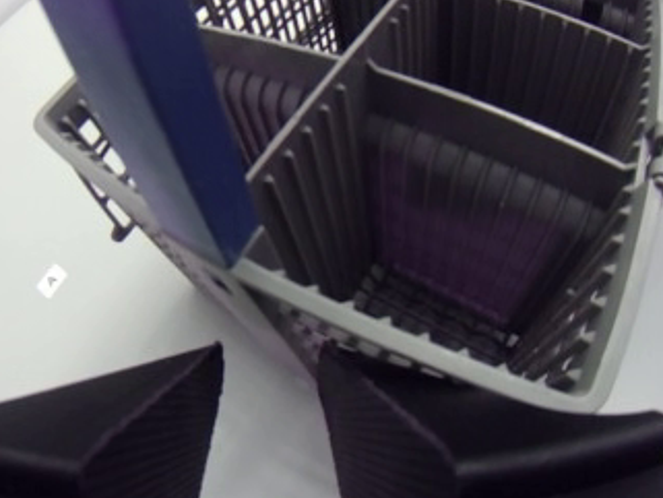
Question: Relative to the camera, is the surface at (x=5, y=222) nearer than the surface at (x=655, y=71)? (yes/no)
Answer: No.

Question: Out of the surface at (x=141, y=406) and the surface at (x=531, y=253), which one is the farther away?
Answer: The surface at (x=531, y=253).

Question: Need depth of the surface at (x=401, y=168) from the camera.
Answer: ~145 mm.

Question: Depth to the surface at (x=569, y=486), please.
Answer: ~40 mm.

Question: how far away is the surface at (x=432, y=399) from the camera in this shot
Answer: ~64 mm.

